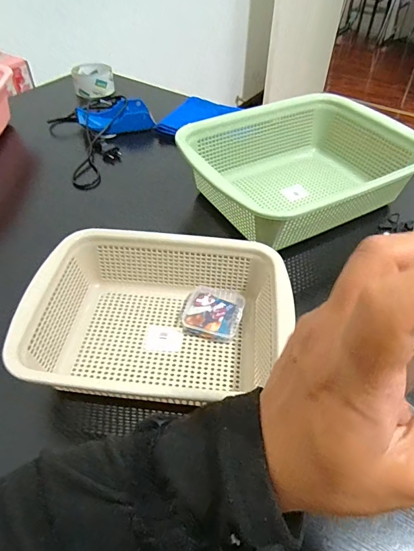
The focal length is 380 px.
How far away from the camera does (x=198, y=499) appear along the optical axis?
0.18 metres

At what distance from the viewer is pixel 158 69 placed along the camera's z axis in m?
1.78

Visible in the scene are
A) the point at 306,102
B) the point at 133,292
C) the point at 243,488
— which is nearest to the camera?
the point at 243,488

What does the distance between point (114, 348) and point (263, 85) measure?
6.473ft

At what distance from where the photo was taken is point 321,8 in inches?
78.63

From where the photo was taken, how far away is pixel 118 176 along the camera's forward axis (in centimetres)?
76.7

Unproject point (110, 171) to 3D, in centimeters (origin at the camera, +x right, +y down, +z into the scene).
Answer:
(-19.0, -20.6, 75.2)

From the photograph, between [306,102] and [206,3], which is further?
[206,3]

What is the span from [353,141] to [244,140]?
188 millimetres

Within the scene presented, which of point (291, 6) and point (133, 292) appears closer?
point (133, 292)

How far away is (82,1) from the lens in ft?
4.77

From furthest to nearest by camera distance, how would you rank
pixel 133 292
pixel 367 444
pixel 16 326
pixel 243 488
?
pixel 133 292
pixel 16 326
pixel 243 488
pixel 367 444

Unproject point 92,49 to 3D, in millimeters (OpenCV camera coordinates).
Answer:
(-475, -934, 1571)

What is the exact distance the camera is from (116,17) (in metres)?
1.56

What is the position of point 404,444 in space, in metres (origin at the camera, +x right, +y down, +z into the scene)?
(0.079, 0.067, 0.151)

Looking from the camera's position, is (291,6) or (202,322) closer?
(202,322)

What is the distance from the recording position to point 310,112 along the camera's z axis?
0.66 metres

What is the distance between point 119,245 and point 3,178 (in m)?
0.39

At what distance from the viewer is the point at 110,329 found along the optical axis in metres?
0.44

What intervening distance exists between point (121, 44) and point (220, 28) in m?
0.52

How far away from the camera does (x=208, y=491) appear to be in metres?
0.18

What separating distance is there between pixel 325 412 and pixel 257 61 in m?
2.17

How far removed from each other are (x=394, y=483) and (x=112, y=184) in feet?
2.37
